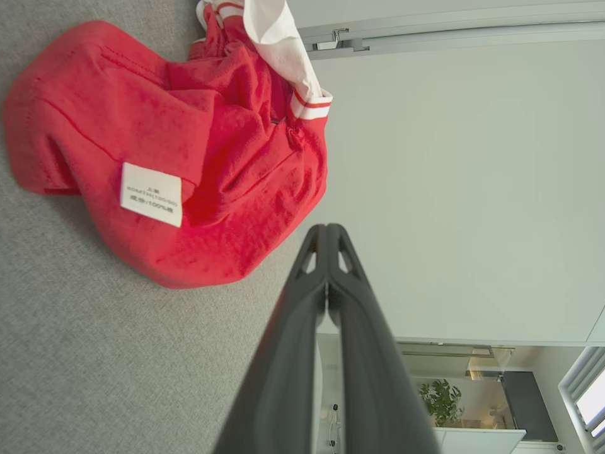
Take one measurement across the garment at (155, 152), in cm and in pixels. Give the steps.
Physical size: about 18.2 cm
Endpoints: (16, 180), (326, 120)
Size in pixels = sqrt((326 - 16)^2 + (180 - 120)^2) = 316 px
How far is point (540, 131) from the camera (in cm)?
65.7
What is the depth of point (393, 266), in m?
0.91
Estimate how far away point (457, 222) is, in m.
0.81
